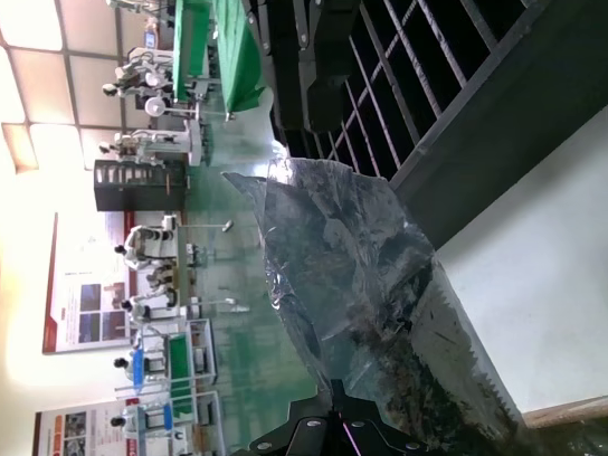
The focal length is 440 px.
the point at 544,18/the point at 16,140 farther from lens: The point at 16,140.
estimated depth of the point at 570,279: 0.42 m.
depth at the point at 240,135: 4.93 m.
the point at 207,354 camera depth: 6.67 m.
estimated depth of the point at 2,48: 6.42 m.
